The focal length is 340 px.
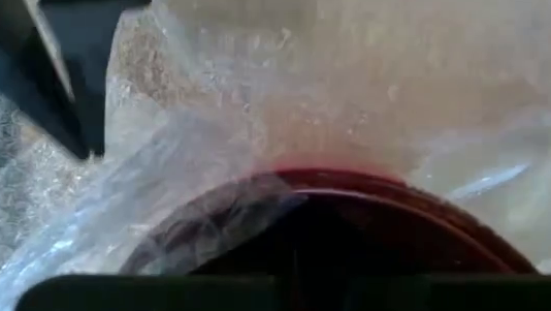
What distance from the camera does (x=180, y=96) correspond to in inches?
6.35

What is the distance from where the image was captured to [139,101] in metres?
0.166

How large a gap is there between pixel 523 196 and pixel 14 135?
246 mm

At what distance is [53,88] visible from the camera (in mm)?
109

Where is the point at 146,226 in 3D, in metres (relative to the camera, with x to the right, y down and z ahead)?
(-0.066, 0.036, 0.168)

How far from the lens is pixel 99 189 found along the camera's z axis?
0.171 metres

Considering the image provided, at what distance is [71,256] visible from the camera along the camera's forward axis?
176 mm

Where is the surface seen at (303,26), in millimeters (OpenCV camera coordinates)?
(12, -57, 147)

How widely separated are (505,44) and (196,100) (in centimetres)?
13.3

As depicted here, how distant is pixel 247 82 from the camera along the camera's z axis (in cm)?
15.4

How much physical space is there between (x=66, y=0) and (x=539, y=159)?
17.1cm

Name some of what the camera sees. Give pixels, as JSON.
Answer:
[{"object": "red mug", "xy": [351, 218]}]

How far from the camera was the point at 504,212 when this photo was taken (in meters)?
0.137

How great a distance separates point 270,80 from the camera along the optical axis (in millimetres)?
152

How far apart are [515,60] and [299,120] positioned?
0.089 meters
